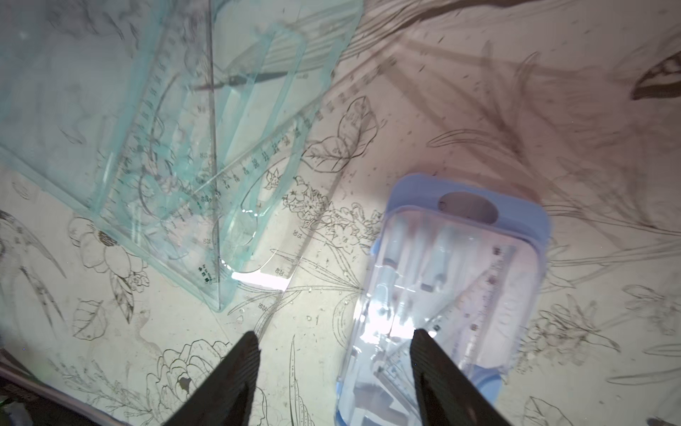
[request] How far should I advance the hand so its fingertips are level with the small blue case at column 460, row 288?
a. 6.3 cm
b. 11.8 cm
[reply] a. 6.3 cm
[request] teleop check: sideways distance from claw to the small blue case?
a. right: 8.6 cm
b. left: 8.6 cm
[reply] a. right: 8.6 cm
